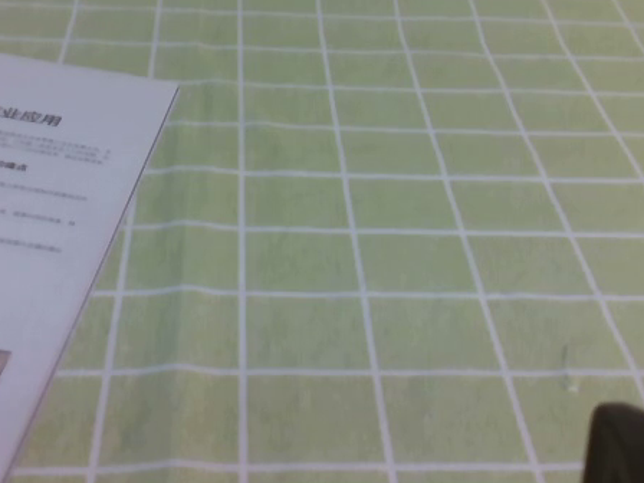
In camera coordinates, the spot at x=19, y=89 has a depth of 43.0 cm.
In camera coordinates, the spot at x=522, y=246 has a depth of 37.8 cm.
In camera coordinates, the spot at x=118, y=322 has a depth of 32.3 cm.
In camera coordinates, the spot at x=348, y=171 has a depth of 40.7 cm.
